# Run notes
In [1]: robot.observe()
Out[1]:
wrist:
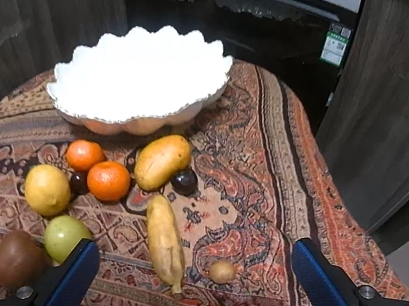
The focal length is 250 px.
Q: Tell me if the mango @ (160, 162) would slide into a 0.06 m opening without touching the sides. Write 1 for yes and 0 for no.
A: 1
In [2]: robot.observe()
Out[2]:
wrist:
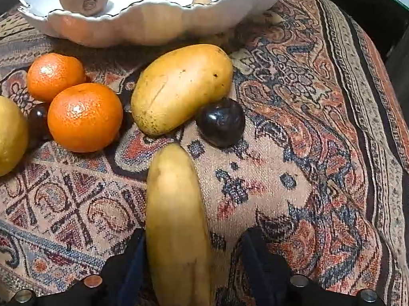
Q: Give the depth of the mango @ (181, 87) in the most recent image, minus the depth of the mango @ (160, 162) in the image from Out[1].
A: -0.129 m
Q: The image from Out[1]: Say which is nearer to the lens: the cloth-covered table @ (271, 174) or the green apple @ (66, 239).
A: the green apple
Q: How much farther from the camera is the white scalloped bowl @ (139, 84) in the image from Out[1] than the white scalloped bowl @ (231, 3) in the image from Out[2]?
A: 0.274 m
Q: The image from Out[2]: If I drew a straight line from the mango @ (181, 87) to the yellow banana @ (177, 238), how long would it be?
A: about 0.084 m
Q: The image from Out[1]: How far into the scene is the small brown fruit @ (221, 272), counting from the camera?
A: about 0.201 m
